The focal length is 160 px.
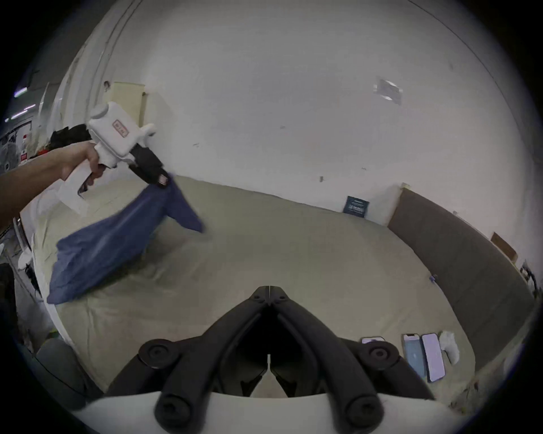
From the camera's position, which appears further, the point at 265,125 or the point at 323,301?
the point at 265,125

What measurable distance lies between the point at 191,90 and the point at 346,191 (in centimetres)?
143.2

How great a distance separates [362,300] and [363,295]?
2.2 centimetres

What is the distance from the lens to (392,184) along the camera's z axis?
94.0 cm

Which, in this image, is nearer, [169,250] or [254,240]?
[169,250]

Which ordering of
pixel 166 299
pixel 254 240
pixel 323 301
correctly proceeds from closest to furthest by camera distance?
pixel 166 299 → pixel 323 301 → pixel 254 240

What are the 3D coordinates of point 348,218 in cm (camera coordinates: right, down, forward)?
(49.0, 0.8, 95.9)

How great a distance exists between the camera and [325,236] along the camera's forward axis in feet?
2.231

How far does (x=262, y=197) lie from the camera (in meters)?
1.007

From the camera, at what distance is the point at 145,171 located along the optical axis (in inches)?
10.60

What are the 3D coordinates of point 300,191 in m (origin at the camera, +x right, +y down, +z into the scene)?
(0.201, -0.176, 1.097)

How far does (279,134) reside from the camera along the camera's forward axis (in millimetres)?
972

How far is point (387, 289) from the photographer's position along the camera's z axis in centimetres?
40.3

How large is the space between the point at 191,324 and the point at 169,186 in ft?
1.015

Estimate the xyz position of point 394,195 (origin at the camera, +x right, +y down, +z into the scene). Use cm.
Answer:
(91.1, -16.3, 96.6)

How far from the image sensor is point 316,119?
0.888m

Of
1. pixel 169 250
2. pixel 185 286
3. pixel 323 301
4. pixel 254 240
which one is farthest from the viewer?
pixel 254 240

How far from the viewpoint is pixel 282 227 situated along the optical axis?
2.270 ft

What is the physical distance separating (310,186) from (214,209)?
2.168 feet

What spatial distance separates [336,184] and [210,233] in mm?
869

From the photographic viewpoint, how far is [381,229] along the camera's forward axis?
0.881 metres

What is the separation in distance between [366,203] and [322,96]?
2.636 feet

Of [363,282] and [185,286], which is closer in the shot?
[185,286]
